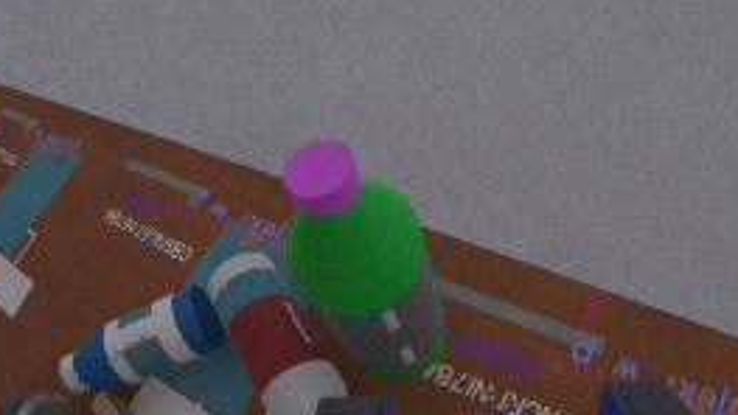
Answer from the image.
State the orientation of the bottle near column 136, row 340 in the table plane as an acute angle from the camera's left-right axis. 20 degrees
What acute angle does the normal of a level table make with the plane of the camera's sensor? 52 degrees
